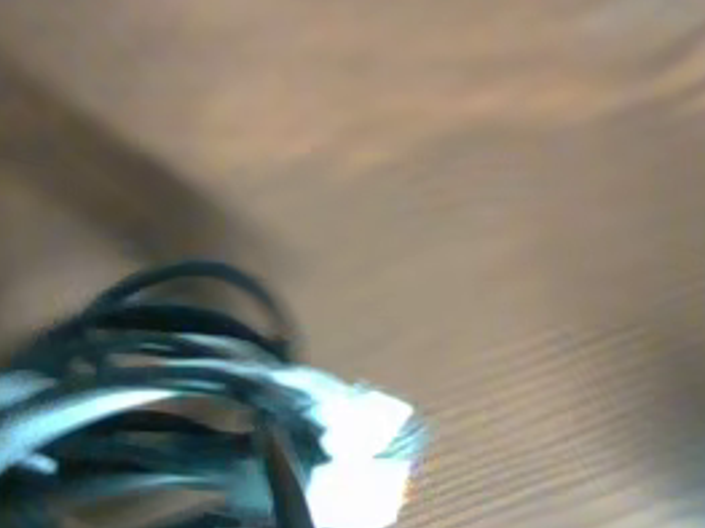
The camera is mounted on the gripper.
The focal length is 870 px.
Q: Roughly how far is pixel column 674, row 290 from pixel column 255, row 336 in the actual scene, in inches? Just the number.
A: 8
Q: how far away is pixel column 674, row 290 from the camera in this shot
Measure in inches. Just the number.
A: 15
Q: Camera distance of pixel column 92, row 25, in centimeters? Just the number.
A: 26
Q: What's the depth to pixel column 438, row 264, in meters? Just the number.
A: 0.32
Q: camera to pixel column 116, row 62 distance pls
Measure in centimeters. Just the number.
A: 27
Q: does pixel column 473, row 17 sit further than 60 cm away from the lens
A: No.
